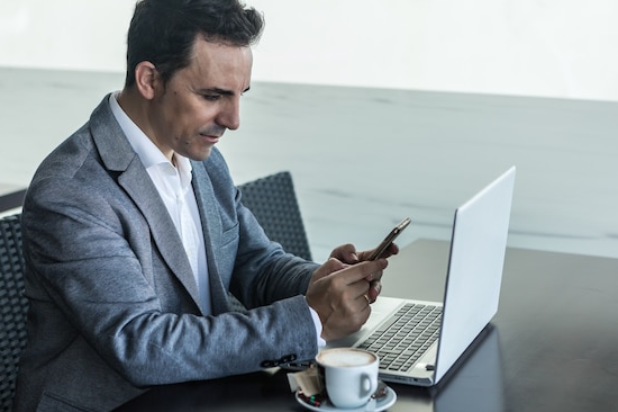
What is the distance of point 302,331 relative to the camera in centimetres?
145

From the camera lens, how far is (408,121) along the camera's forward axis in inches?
116

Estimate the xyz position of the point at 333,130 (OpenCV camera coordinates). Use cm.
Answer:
(7, -22, 305)

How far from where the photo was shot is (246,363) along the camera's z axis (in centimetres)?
141

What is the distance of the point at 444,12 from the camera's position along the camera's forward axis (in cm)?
285

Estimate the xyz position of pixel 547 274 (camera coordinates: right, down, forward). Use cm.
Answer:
(47, 13, 205)

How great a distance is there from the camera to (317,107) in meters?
3.05

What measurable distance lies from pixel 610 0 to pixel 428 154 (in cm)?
64

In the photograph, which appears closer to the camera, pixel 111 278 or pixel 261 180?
pixel 111 278

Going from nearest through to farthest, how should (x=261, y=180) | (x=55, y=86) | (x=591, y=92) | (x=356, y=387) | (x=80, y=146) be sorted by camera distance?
(x=356, y=387)
(x=80, y=146)
(x=261, y=180)
(x=591, y=92)
(x=55, y=86)

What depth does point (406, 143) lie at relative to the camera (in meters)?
2.95

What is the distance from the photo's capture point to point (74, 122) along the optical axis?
3.36 m

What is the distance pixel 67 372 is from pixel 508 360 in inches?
25.2

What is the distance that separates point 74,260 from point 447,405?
54cm

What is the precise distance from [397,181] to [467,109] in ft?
0.98

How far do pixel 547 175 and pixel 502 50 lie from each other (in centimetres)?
36

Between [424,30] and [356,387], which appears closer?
[356,387]

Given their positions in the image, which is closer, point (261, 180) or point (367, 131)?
point (261, 180)

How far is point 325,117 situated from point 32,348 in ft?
5.33

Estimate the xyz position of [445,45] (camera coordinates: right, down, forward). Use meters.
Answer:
(0.37, -0.44, 2.86)

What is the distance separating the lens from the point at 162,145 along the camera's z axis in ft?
5.49

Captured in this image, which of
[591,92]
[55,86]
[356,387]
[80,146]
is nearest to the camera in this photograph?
[356,387]

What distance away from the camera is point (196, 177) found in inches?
70.8
